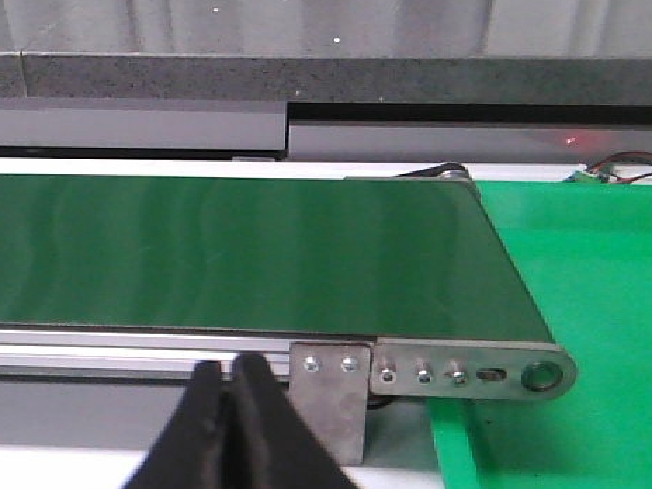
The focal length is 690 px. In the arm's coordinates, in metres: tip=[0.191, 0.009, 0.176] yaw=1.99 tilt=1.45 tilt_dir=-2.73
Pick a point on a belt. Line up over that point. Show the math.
Belt: pixel (132, 253)
Where the gripper would land: below the image
Offset right in the image ≈ -0.050 m
Offset up in the image ≈ 0.217 m
Image right, in the arm's axes = (cos(yaw), sin(yaw)) = (cos(1.99), sin(1.99)) = (-0.407, 0.913)
Image up, in the arm's axes = (-sin(yaw), cos(yaw)) = (-0.913, -0.407)
Move = offset right × image right + offset up × image up = -0.050 × (-0.407, 0.913) + 0.217 × (-0.913, -0.407) = (-0.178, -0.134) m
Target = tip + move = (0.191, 0.009) + (-0.178, -0.134) = (0.013, -0.125) m
Length of the move = √((-0.178)² + (-0.134)²) = 0.223 m
Lined up to begin with (within 0.02 m)? 0.223 ≥ 0.02, so no
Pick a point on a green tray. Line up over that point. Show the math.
Green tray: pixel (581, 323)
Where the gripper would land: below the image
Offset right in the image ≈ 0.205 m
Offset up in the image ≈ 0.246 m
Image right, in the arm's axes = (cos(yaw), sin(yaw)) = (cos(1.99), sin(1.99)) = (-0.407, 0.913)
Image up, in the arm's axes = (-sin(yaw), cos(yaw)) = (-0.913, -0.407)
Move = offset right × image right + offset up × image up = 0.205 × (-0.407, 0.913) + 0.246 × (-0.913, -0.407) = (-0.308, 0.087) m
Target = tip + move = (0.191, 0.009) + (-0.308, 0.087) = (-0.117, 0.096) m
Length of the move = √((-0.308)² + 0.087²) = 0.320 m
Lined up to begin with (within 0.02 m)? 0.320 ≥ 0.02, so no
